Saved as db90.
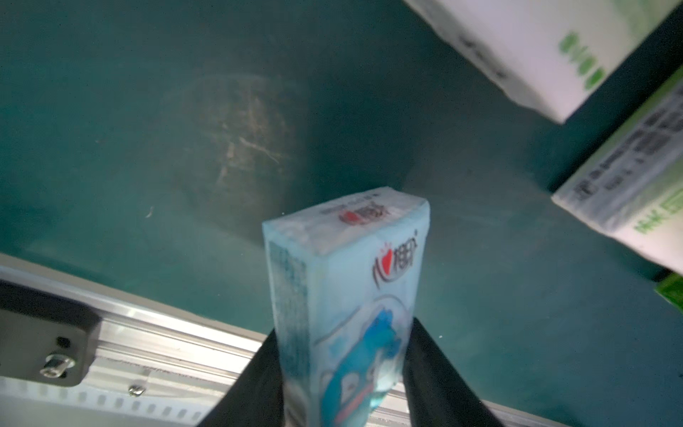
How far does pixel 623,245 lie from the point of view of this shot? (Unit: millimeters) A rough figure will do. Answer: 123
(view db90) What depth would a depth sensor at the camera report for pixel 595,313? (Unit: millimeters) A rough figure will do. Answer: 151
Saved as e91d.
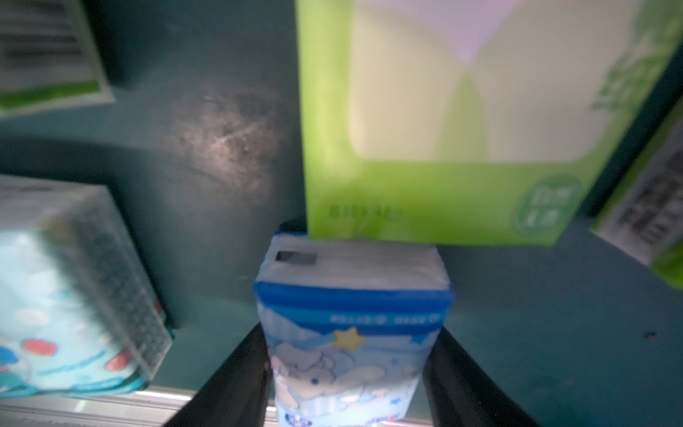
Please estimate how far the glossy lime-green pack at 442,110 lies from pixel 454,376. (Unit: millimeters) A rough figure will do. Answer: 72
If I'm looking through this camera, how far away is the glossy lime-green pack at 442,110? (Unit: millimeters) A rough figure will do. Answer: 41
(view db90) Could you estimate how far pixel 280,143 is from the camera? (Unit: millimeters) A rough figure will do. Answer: 88
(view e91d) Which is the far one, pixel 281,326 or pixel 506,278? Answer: pixel 506,278
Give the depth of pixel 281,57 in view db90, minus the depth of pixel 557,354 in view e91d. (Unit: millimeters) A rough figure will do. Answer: -44
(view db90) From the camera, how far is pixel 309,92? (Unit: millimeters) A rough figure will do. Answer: 80
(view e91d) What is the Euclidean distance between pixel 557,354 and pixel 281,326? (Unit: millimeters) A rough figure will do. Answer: 140
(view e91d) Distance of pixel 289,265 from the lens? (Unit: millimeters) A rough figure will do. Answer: 66
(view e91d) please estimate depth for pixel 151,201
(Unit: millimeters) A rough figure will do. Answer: 77
